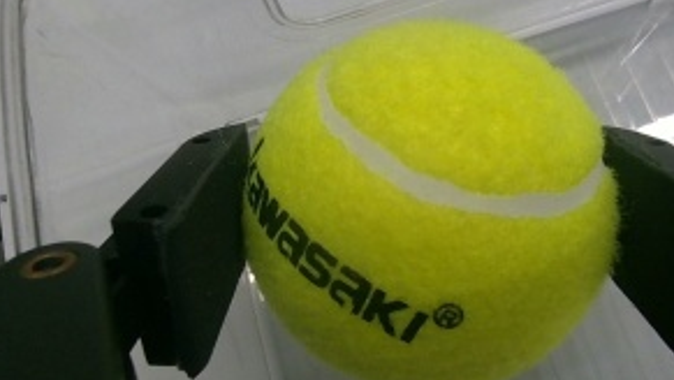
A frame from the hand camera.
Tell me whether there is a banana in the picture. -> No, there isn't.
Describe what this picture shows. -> A bright yellow tennis ball with black lettering and a pale curved seam sits between the black jaws of a gripper, with a clear plastic container behind it.
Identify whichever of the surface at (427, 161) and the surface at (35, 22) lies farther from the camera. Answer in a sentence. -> The surface at (35, 22) is further.
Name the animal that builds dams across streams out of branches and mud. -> The beaver builds dams out of branches and mud.
